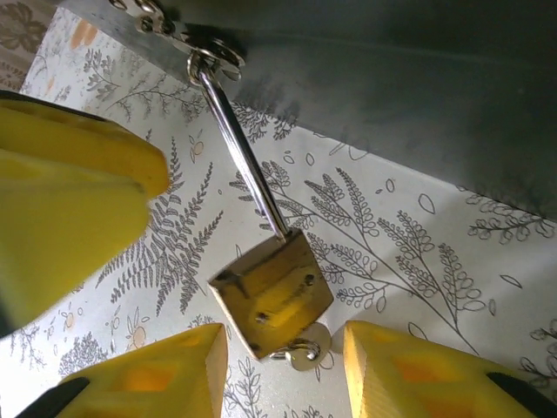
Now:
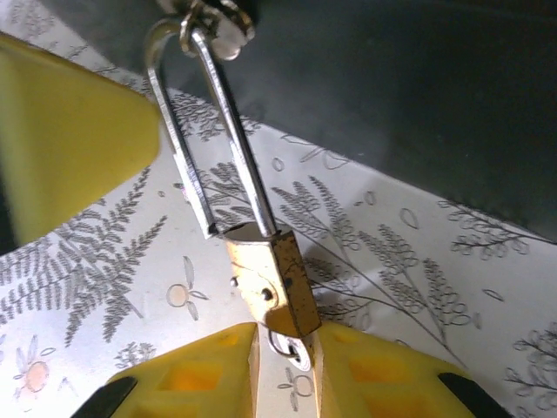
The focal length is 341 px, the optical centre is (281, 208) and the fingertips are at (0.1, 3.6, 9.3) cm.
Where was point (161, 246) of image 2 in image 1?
[219, 236]
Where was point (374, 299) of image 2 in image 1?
[390, 282]
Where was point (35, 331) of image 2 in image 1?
[137, 303]
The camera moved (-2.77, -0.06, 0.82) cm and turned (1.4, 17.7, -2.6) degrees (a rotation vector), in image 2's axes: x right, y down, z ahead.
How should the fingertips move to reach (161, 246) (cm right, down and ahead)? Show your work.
Match in image 1: (219, 236)
Lens distortion: small
With the camera's turn undone = (219, 236) rotated by (-1.4, -17.7, 2.6) degrees = (98, 242)
Disparity in x = 98 - 161 = -63 px
Pixels from centre = 98 - 281 = -183 px
Depth = (focal length * move right - pixels from centre * move ahead) / disparity = (341 * (-2.77) - (-183) * 0.82) / (-63) = (-944.57 - (-150.06)) / (-63) = -794.51 / (-63) = 12.6 cm
Right of the camera = (x - centre x) * depth / focal length = (161 - 281) * 12.6 / 341 = -4.4 cm
Down from the camera = (y - centre y) * depth / focal length = (246 - 208) * 12.6 / 341 = 1.4 cm
From the fingertips = (right, down, depth) - fingertips = (-4.4, 1.4, 12.6) - (0.1, 3.6, 9.3) = (-4.5, -2.2, 3.3) cm
Between the fingers? no
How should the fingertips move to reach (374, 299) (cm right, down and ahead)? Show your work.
Match in image 1: (390, 282)
Lens distortion: small
With the camera's turn undone = (390, 282) rotated by (-1.4, -17.7, 2.6) degrees = (278, 290)
Disparity in x = 278 - 374 = -96 px
Pixels from centre = 278 - 281 = -3 px
Depth = (focal length * move right - pixels from centre * move ahead) / disparity = (341 * (-2.77) - (-3) * 0.82) / (-96) = (-944.57 - (-2.46)) / (-96) = -942.11 / (-96) = 9.8 cm
Right of the camera = (x - centre x) * depth / focal length = (374 - 281) * 9.8 / 341 = 2.7 cm
Down from the camera = (y - centre y) * depth / focal length = (299 - 208) * 9.8 / 341 = 2.6 cm
From the fingertips = (right, down, depth) - fingertips = (2.7, 2.6, 9.8) - (0.1, 3.6, 9.3) = (2.6, -1.0, 0.5) cm
Between the fingers? maybe
